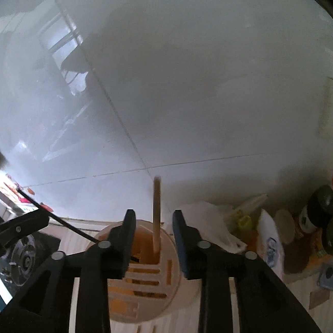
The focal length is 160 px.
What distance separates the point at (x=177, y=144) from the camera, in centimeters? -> Depth: 19.3 cm.
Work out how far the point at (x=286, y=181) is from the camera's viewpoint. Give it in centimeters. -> 21.1 cm from the camera.
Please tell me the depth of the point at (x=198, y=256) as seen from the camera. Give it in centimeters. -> Around 7.1 cm.
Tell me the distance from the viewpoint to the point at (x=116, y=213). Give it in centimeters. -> 36.0 cm from the camera.
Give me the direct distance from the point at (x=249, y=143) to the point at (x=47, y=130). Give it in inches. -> I get 11.4 in.
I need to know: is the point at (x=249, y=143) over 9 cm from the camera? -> yes
